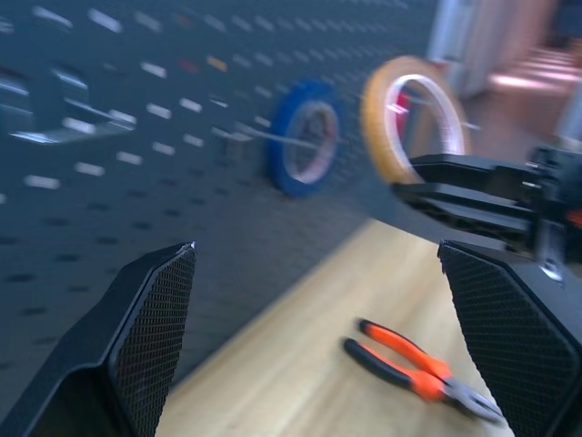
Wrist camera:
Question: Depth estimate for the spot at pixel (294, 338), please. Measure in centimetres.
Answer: 38.7 cm.

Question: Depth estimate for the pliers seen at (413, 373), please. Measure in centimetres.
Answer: 34.7 cm.

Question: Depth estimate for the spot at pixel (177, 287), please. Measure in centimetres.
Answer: 8.8 cm.

